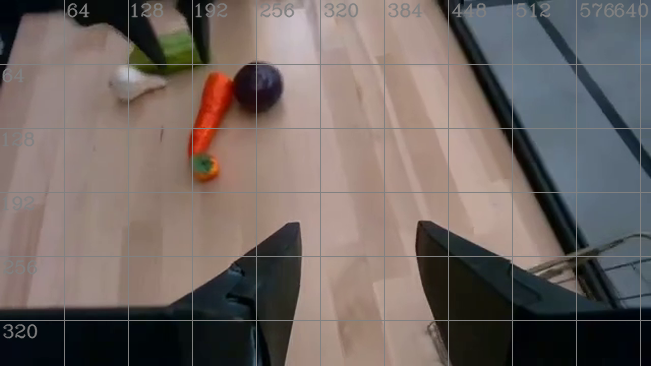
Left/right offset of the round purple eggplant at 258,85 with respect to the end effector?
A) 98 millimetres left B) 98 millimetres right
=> A
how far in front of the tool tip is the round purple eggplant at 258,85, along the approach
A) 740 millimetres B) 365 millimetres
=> B
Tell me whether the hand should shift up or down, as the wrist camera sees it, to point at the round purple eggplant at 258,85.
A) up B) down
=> A
